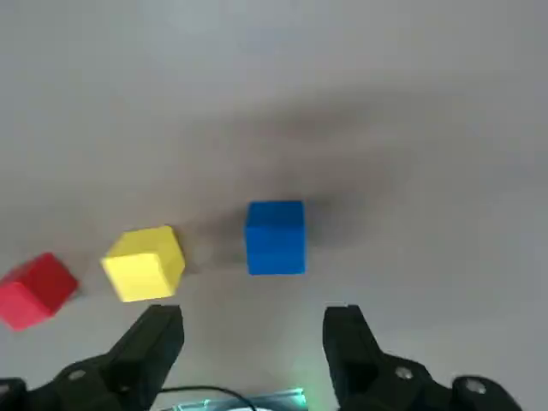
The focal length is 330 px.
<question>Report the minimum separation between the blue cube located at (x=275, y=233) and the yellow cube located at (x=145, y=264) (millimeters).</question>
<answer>71 mm.</answer>
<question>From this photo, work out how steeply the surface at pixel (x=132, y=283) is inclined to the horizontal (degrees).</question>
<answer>1°.</answer>
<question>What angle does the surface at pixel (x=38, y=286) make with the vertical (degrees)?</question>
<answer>1°.</answer>
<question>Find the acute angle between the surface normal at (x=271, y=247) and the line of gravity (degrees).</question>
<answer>3°.</answer>
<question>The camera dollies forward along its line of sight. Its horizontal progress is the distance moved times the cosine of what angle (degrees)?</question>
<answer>64°.</answer>
